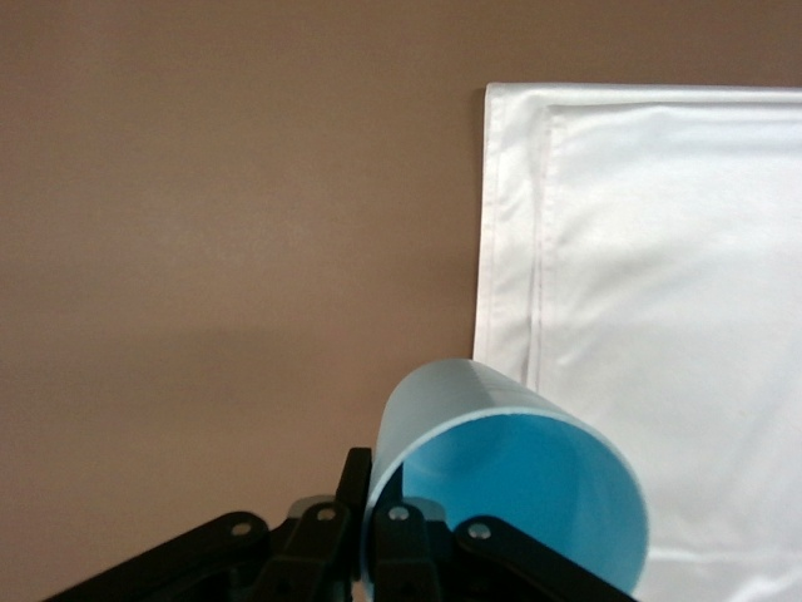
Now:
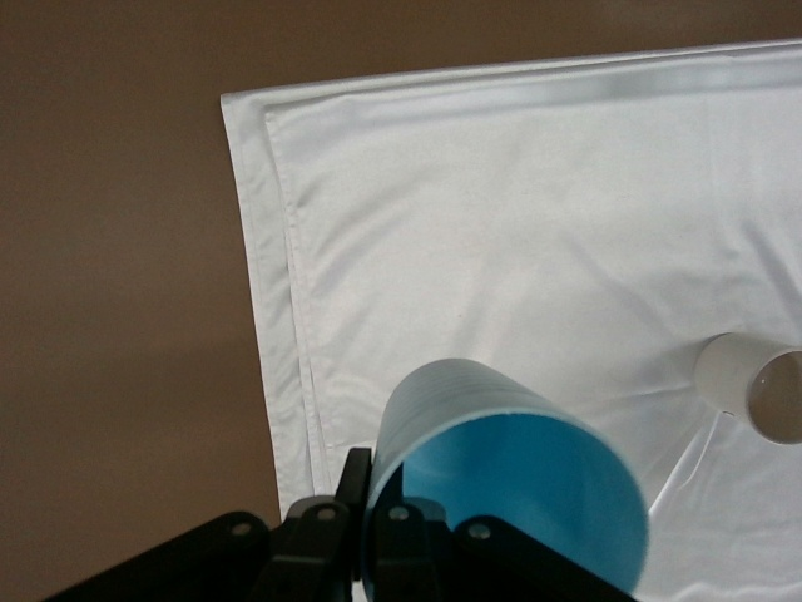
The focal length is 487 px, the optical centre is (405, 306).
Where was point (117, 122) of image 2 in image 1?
[338, 100]
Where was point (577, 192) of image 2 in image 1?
out of view
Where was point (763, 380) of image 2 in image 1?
out of view
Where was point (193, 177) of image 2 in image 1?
[425, 186]
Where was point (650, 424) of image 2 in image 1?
out of view
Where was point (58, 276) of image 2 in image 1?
[220, 292]
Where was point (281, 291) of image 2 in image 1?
[514, 351]
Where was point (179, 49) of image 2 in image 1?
[438, 16]
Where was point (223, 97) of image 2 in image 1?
[492, 87]
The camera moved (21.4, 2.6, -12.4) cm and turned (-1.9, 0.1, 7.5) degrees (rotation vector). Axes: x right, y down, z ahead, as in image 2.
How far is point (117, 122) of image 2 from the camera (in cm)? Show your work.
In image 1: (338, 100)
Lens distortion: small
Without the rotation = (338, 100) rotated by (1.9, -0.1, -7.5) degrees = (308, 91)
Shift in x = 308 - 117 = 191 px
Pixels from centre = 308 - 405 = -97 px
Depth = (focal length · move right - pixels from centre · move ahead) / shift = (487 · 21.4 - (-97) · (-12.4)) / 191 = (10421.8 - 1202.8) / 191 = 9219 / 191 = 48.3 cm
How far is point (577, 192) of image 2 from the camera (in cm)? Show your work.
In image 1: out of view, so can't triangulate
Depth ≈ 49.3 cm
